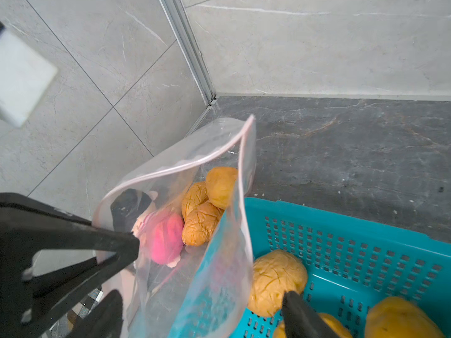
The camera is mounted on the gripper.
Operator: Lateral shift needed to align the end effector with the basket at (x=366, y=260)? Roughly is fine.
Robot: right: 17 cm
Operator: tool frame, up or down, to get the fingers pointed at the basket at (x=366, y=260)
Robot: down
